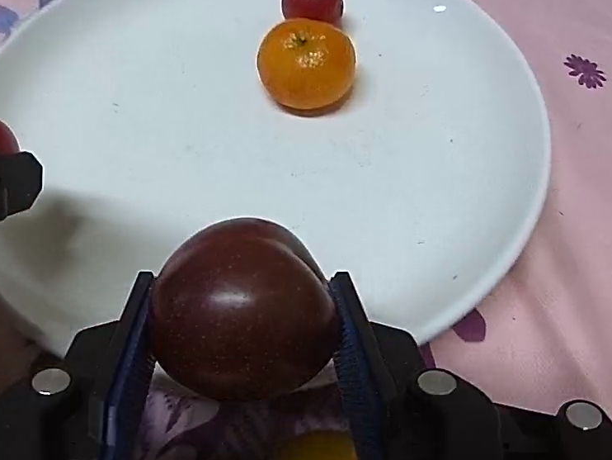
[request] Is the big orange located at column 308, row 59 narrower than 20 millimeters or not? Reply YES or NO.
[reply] NO
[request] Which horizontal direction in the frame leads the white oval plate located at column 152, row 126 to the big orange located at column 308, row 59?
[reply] right
